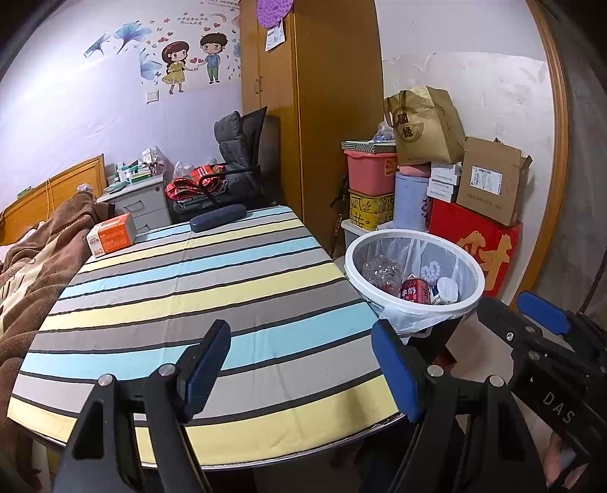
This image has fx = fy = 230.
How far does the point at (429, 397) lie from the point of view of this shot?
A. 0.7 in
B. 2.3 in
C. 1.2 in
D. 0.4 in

B

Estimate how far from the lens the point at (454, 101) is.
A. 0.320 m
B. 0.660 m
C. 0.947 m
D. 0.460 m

B

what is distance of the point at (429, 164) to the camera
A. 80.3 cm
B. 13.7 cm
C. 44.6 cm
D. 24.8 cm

A

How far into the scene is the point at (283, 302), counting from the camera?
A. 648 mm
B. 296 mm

B

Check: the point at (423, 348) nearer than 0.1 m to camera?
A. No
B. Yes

A

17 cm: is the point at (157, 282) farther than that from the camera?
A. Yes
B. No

A

